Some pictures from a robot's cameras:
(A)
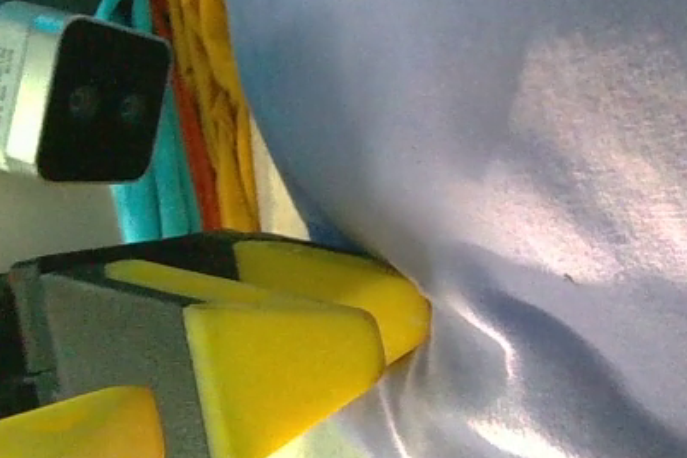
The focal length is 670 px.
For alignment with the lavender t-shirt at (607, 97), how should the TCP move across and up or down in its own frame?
right by 0.028 m and up by 0.036 m
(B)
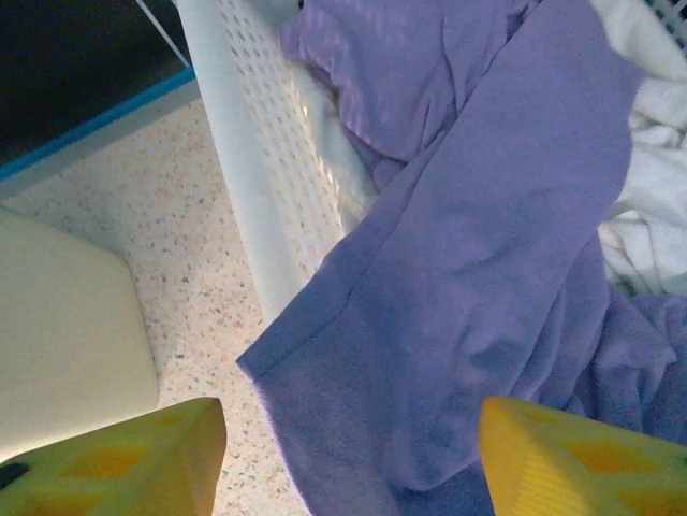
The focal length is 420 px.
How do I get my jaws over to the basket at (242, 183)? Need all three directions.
left by 0.038 m, up by 0.031 m and forward by 0.078 m
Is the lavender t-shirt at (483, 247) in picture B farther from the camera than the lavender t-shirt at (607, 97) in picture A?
yep
